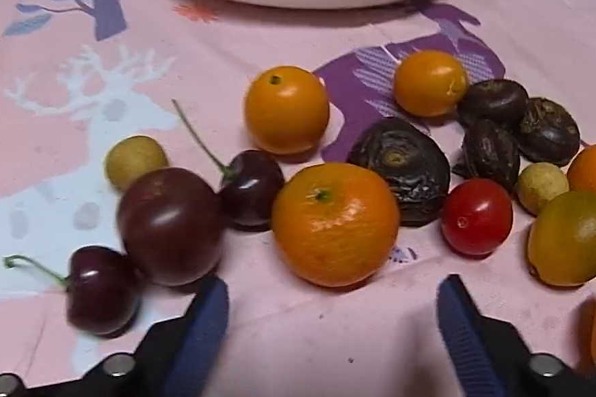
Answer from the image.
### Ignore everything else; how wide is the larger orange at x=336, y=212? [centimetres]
4.2 centimetres

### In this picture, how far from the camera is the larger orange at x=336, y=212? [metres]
0.130 metres

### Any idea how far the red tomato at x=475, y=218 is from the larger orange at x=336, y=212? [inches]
2.2 inches

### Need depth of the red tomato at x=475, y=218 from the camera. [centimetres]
14.8 centimetres

